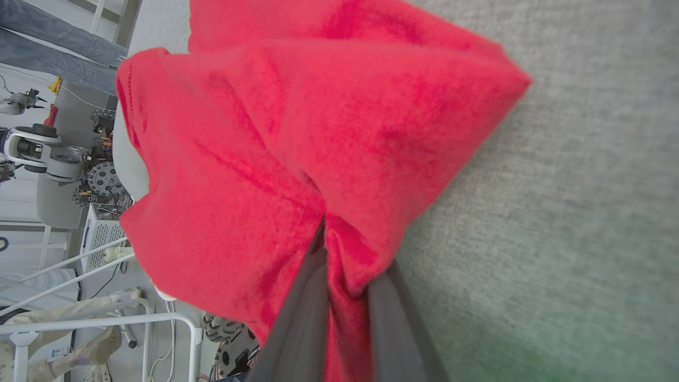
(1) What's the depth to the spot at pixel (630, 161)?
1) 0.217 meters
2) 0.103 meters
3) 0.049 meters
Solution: 3
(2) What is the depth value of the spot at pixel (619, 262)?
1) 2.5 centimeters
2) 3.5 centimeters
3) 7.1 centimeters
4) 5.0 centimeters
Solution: 4
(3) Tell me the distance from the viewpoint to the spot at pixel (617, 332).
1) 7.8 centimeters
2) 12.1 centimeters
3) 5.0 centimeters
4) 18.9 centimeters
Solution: 3
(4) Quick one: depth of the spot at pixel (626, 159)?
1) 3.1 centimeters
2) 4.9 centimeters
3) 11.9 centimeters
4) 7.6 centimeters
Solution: 2
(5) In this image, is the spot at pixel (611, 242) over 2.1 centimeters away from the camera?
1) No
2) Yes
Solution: 2
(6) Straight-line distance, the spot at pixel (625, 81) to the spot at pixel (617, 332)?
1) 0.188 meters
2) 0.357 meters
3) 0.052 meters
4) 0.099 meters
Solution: 3
